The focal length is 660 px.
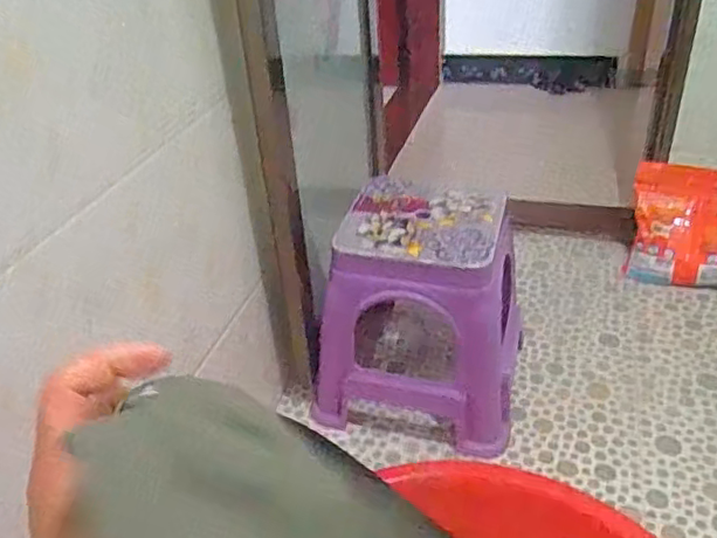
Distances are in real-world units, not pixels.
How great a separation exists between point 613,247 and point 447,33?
1120mm

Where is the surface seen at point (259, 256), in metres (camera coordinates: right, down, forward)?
(-0.148, -0.018, 0.981)

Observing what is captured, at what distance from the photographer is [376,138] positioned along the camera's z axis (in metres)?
1.435

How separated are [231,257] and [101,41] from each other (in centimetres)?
35.5

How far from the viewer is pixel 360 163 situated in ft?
4.425

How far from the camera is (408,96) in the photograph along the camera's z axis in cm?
235.3

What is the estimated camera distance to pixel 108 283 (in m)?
0.700

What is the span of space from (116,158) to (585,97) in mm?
1818

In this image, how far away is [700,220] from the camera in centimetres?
131.1

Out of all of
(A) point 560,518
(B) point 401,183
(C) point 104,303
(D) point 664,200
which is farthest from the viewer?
(D) point 664,200

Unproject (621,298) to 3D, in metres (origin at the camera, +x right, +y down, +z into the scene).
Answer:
(0.534, 0.061, 1.345)

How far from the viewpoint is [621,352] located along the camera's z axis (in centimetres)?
121.5

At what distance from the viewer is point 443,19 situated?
7.311ft

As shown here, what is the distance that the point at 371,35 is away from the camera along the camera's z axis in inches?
52.60

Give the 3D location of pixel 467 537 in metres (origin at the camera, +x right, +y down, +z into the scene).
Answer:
(0.136, 0.336, 0.827)

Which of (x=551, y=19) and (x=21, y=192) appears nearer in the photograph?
(x=21, y=192)

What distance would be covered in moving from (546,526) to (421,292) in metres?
0.362

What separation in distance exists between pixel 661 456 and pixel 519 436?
0.213 metres

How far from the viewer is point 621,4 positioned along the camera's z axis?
6.628 feet

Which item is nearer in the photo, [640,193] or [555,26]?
[640,193]

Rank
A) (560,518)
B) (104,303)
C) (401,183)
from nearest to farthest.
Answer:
(104,303) → (560,518) → (401,183)

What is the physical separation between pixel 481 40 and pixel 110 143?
181.4 cm
